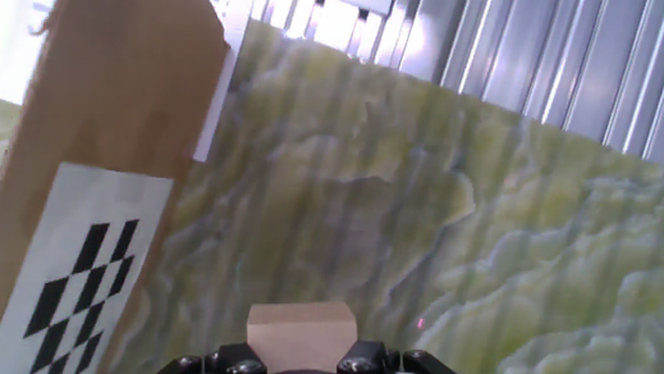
The camera sees the surface at (x=537, y=318) at a depth of 52 centimeters.
The distance between the lens and the surface at (x=461, y=258) is 52 centimeters.
The image puts the surface at (x=114, y=322) at a depth of 44 centimeters.
The z-distance from the camera to the surface at (x=279, y=0) is 50 centimeters.
The camera sees the surface at (x=584, y=331) at a depth of 53 centimeters.
From the viewpoint of this photo, the surface at (x=480, y=292) is 52 centimeters away.
